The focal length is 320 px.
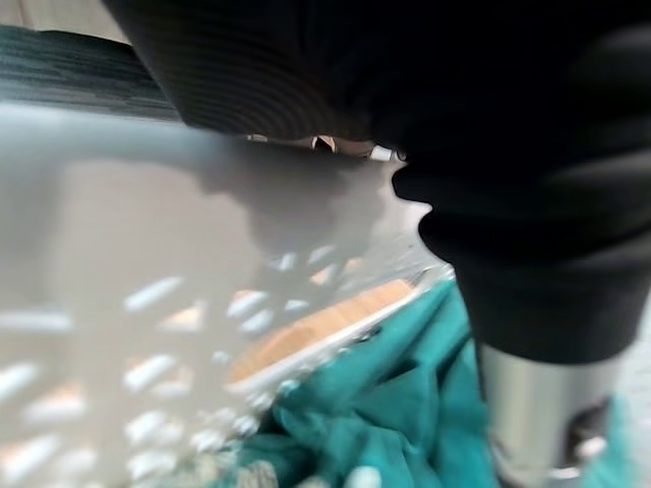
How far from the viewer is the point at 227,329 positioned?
0.093 metres

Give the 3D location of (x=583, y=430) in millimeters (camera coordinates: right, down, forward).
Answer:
(50, 34, 64)

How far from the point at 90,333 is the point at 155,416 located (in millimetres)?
40

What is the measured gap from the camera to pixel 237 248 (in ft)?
0.256

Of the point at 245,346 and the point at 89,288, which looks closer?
the point at 89,288

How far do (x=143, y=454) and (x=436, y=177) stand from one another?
0.115m

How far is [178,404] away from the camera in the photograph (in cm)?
9.7

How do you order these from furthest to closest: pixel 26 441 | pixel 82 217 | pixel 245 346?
1. pixel 245 346
2. pixel 26 441
3. pixel 82 217

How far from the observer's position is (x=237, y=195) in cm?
6.7

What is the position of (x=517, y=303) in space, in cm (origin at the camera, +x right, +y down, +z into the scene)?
(3.3, 0.7, 5.7)

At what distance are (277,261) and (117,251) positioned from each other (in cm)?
3.8

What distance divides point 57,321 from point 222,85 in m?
0.057

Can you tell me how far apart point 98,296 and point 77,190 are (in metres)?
0.035

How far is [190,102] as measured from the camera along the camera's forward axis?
0.243 ft

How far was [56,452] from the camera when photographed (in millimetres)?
76

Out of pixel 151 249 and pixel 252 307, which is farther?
pixel 252 307

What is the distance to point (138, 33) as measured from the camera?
2.39 inches

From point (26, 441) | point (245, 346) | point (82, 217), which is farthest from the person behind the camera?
point (245, 346)

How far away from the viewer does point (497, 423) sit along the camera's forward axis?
73 mm

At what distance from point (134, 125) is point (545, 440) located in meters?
0.091

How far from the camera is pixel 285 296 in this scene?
10.1 centimetres

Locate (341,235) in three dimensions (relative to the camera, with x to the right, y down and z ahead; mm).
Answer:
(3, -8, 97)
